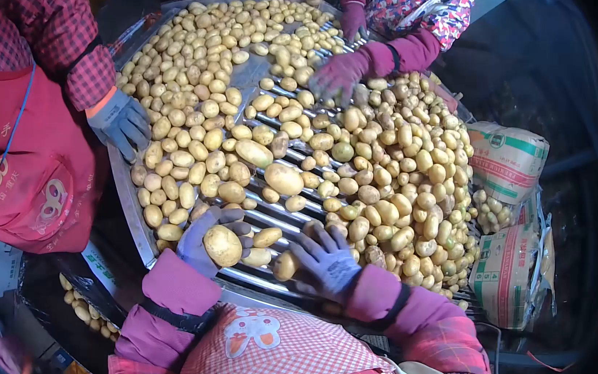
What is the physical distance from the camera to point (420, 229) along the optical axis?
1.524 feet

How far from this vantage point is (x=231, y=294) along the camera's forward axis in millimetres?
334

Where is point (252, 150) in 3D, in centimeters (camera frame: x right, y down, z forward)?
(-8.8, -7.0, 41.5)

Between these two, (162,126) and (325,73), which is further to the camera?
(325,73)

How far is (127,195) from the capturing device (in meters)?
0.302

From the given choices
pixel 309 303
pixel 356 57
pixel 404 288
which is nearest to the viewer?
pixel 404 288

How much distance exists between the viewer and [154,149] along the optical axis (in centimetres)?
35.5

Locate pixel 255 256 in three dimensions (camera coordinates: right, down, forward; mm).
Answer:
(-77, 125, 382)

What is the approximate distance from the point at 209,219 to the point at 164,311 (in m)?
0.149

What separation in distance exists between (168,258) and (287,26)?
73.3 centimetres

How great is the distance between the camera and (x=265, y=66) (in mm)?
529

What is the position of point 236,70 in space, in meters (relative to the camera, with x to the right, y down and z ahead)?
(-0.155, -0.295, 0.497)

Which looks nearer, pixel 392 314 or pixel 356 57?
pixel 392 314

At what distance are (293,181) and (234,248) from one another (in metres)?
0.175

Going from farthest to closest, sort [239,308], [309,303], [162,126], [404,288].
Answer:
1. [309,303]
2. [162,126]
3. [404,288]
4. [239,308]

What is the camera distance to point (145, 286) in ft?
0.755

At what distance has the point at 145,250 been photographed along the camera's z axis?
29.6 centimetres

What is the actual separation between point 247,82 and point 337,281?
0.476m

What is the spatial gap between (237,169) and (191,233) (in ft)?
0.530

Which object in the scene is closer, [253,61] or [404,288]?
[404,288]

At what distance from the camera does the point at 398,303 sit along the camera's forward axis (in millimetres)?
302

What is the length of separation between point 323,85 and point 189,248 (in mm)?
466

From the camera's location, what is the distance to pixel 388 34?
63.3 cm
